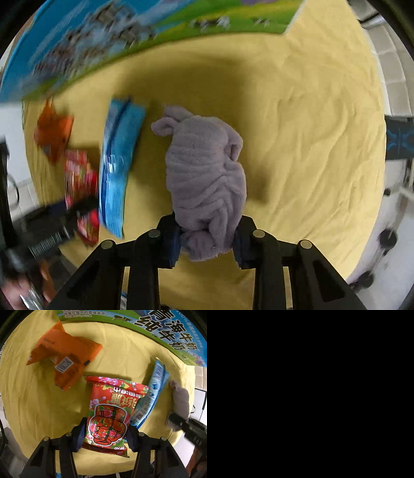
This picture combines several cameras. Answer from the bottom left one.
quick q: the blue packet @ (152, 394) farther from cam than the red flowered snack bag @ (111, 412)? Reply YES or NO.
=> YES
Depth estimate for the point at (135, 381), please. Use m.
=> Roughly 0.116 m
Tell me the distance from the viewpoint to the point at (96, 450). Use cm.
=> Roughly 8.2 cm
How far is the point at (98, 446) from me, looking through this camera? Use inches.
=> Roughly 3.3 in
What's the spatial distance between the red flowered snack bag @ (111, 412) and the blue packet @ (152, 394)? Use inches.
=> Roughly 2.8 in
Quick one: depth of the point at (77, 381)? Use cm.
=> Roughly 10.3 cm
